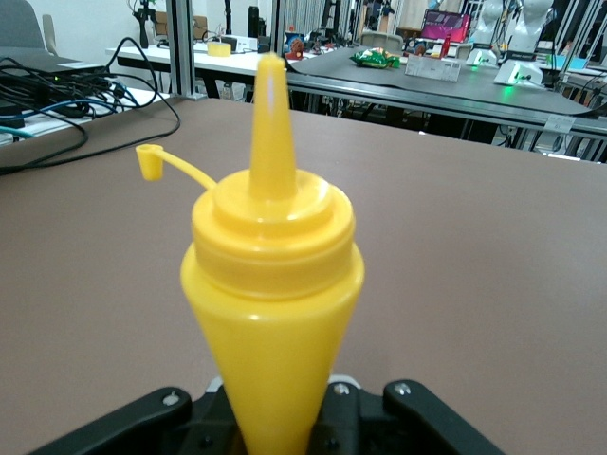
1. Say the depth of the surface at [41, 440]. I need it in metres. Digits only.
0.176
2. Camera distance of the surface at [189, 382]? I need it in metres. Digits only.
0.210
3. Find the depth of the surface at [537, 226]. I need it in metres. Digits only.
0.428
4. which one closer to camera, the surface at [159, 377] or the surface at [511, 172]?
surface at [159, 377]
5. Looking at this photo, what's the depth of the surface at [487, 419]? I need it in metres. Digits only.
0.208
